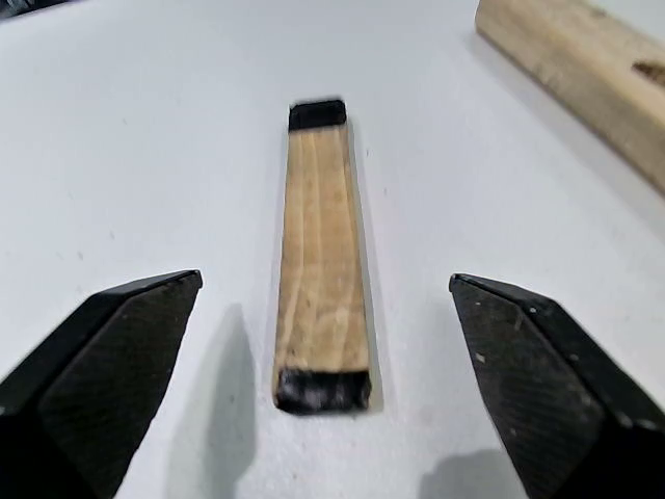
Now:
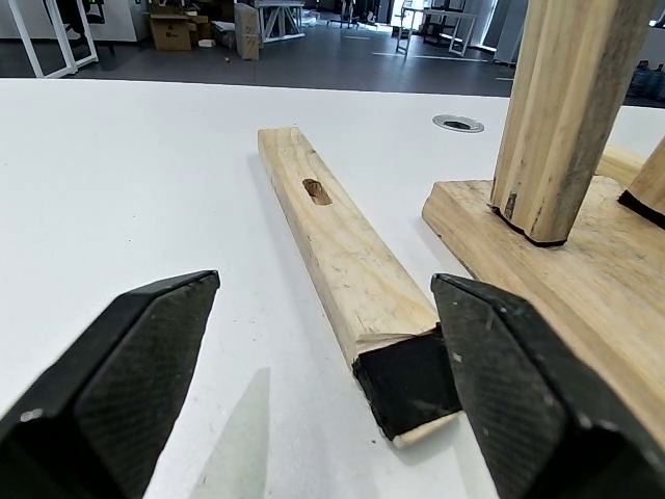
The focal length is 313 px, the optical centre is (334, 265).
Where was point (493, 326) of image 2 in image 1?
on the gripper
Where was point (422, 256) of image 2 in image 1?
out of view
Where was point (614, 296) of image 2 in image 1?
out of view
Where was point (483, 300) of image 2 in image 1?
on the gripper
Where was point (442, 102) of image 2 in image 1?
out of view
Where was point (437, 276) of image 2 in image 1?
on the gripper
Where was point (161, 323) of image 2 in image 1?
on the gripper
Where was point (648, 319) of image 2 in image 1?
out of view
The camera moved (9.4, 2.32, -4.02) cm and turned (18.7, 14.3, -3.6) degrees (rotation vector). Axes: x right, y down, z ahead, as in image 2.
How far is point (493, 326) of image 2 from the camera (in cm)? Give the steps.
Match in image 1: it moves with the camera, so can't triangulate
Depth by eye: about 6.6 cm
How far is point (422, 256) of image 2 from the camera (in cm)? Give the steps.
Match in image 1: out of view, so can't triangulate
Depth by eye: about 18.6 cm
